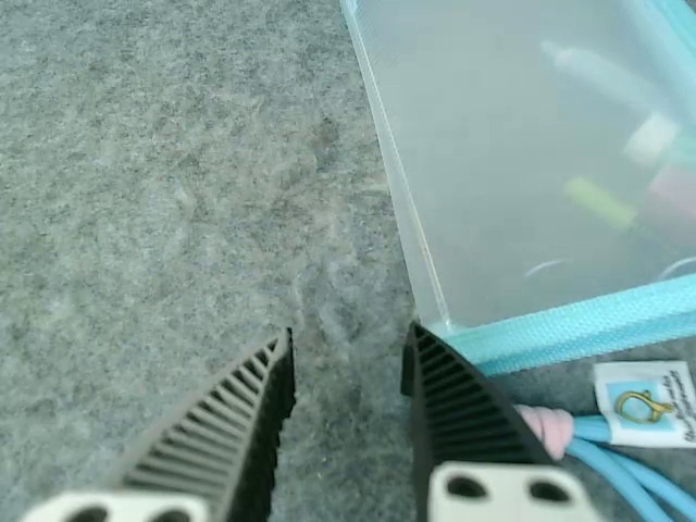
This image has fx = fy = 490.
Tell me the distance from the viewpoint to point 624,113.
[1] 15in
[2] 7in
[2]
At what distance from the camera does point 203,301 appear?
[1] 6in
[2] 31in
[3] 14in
[4] 67in
[1]
What's the depth to point 524,386?
[1] 6in
[2] 3in
[3] 1in
[1]
What's the length of the vector from point 371,332 to point 524,386?
[1] 8in
[2] 4in
[3] 2in
[3]
Guess how far point 647,430 is from the lens.
[1] 12in
[2] 25in
[3] 55in
[4] 5in
[4]
For this image, determine the depth of point 406,271.
[1] 6in
[2] 10in
[3] 4in
[4] 17in
[1]
